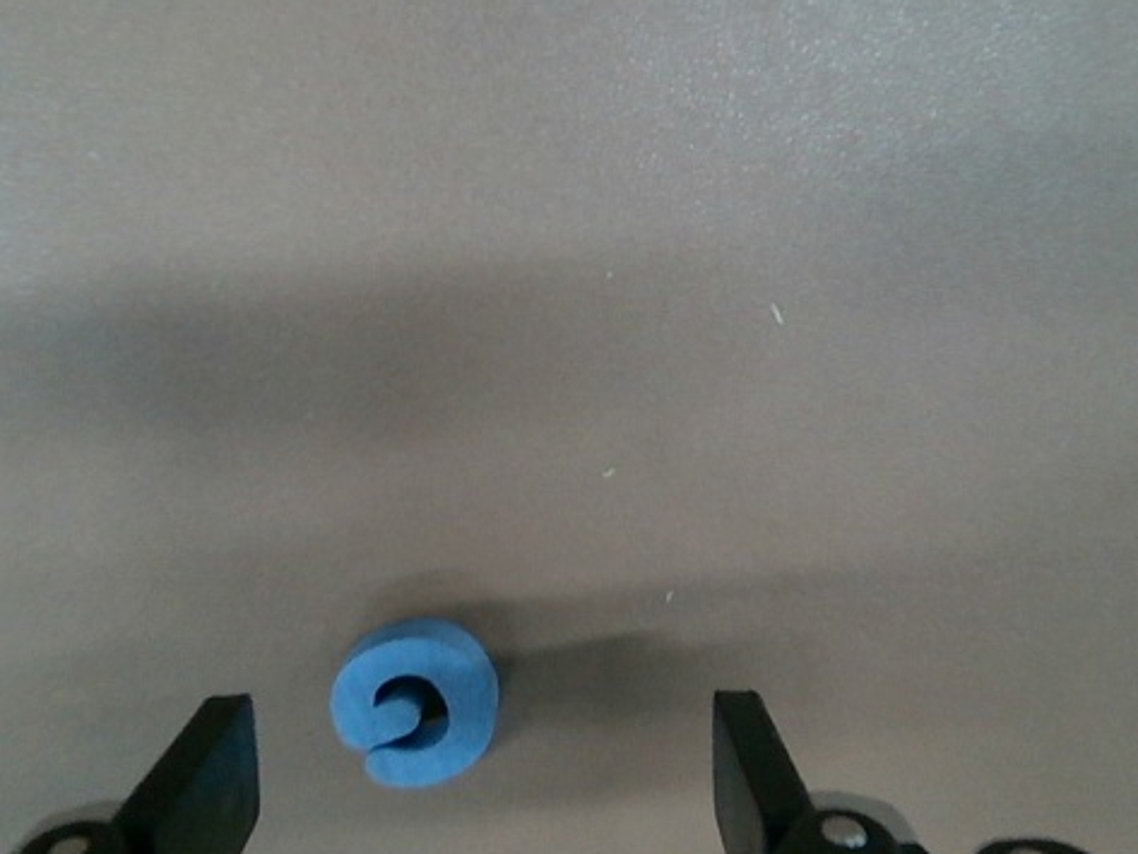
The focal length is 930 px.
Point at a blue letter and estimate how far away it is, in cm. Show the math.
Location: (417, 706)
Opposite edges: (343, 740), (494, 665)
Size in pixels = √((494 − 343)² + (740 − 665)²) = 169 px
Actual size ≈ 3.3 cm
Depth = focal length × actual size ÷ size in pixels = 930 × 3.3 ÷ 169 = 18.2 cm
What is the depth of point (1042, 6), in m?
0.158
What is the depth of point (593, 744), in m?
0.189
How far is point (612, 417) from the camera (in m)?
0.174
